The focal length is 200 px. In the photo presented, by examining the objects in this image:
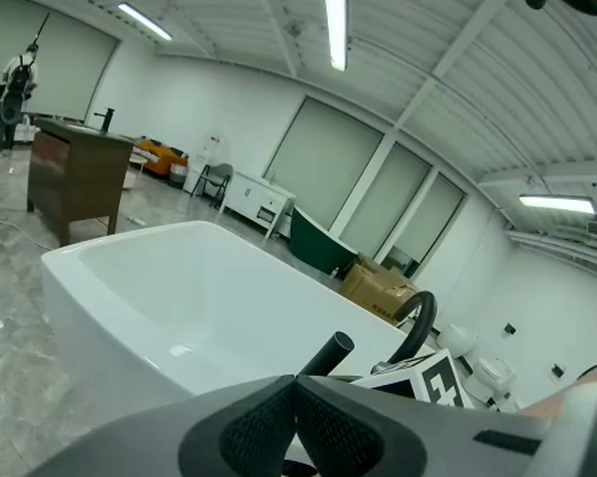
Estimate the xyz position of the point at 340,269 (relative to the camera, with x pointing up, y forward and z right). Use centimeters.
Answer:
(-47.6, 306.1, 65.4)

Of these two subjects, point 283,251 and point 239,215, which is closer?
point 283,251

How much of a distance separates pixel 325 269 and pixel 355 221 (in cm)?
111.6

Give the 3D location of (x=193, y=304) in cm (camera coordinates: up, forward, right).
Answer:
(-28.9, 82.2, -48.3)

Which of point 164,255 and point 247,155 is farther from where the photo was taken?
point 247,155

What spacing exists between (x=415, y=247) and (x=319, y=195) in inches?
79.73

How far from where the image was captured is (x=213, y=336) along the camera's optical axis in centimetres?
83.4

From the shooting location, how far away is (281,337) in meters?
0.876

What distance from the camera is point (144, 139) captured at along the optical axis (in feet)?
12.720

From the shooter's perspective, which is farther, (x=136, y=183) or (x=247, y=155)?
(x=247, y=155)

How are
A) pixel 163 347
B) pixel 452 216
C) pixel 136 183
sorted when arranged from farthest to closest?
pixel 452 216 → pixel 136 183 → pixel 163 347

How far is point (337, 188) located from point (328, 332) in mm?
3125

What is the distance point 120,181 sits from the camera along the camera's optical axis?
116.1cm

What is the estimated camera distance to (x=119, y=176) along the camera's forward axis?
1130 millimetres

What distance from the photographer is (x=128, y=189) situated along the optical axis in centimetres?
238.9

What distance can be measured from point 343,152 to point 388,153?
0.797 m

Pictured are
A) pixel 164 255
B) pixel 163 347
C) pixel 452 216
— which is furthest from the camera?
pixel 452 216

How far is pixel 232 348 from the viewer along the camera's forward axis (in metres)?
0.835

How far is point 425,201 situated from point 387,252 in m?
1.169

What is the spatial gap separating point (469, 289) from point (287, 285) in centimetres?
424.9

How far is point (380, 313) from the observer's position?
2209 millimetres

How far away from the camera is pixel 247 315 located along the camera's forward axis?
88.5 cm

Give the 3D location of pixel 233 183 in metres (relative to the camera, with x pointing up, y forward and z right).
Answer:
(0.940, 3.285, -1.059)
